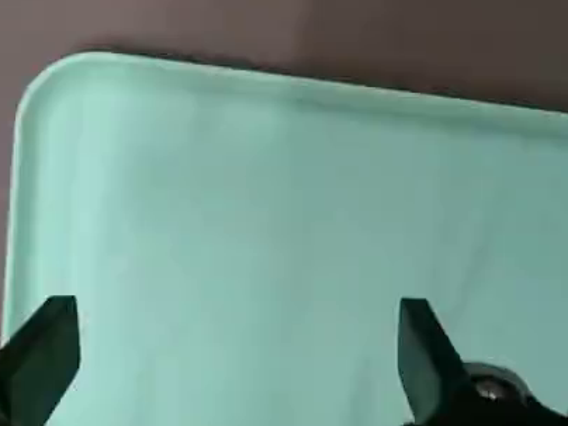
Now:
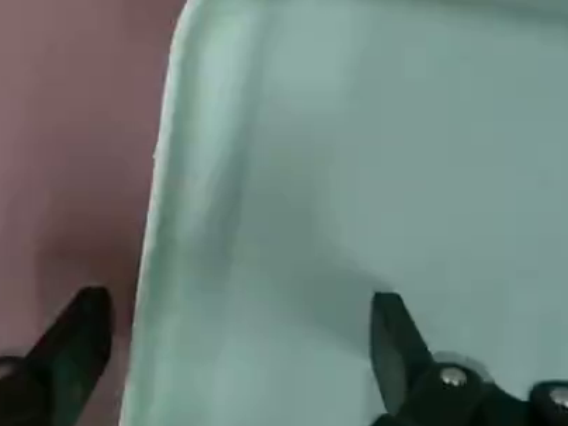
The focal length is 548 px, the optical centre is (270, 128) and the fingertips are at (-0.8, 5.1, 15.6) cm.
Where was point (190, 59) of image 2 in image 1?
[30, 128]
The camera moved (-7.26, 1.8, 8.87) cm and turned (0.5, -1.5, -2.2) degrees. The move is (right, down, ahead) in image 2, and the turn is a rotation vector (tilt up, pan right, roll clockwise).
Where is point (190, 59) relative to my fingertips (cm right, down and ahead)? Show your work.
Same point in image 1: (30, 128)
Lens distortion: small
Corrected for the turn = (30, 128) rotated by (-0.5, 1.5, 2.2) degrees = (47, 124)
Shift in x = 47 - 190 = -143 px
Pixels from centre = 47 - 270 = -223 px
Depth = (focal length * move right - pixels from centre * move ahead) / shift = (548 * (-7.26) - (-223) * 8.87) / (-143) = (-3978.48 - (-1978.01)) / (-143) = -2000.47 / (-143) = 14.0 cm
Right of the camera = (x - centre x) * depth / focal length = (190 - 270) * 14.0 / 548 = -2.0 cm
Down from the camera = (y - centre y) * depth / focal length = (59 - 128) * 14.0 / 548 = -1.8 cm
Offset = (right, down, depth) - fingertips = (-2.0, -1.8, 14.0) - (-0.8, 5.1, 15.6) = (-1.2, -6.9, -1.6) cm
Would the fingertips close on that exact spot? no
